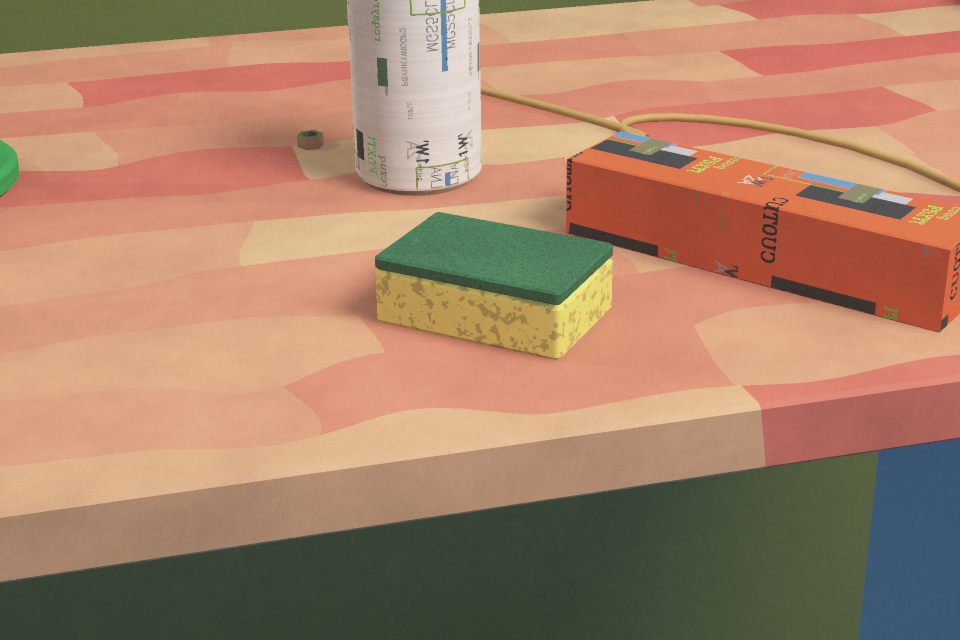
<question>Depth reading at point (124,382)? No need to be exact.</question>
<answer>63cm.</answer>
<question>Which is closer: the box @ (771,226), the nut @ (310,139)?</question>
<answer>The box.</answer>
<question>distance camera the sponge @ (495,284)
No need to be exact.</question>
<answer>64cm.</answer>
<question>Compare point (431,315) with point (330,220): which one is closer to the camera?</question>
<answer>Point (431,315).</answer>
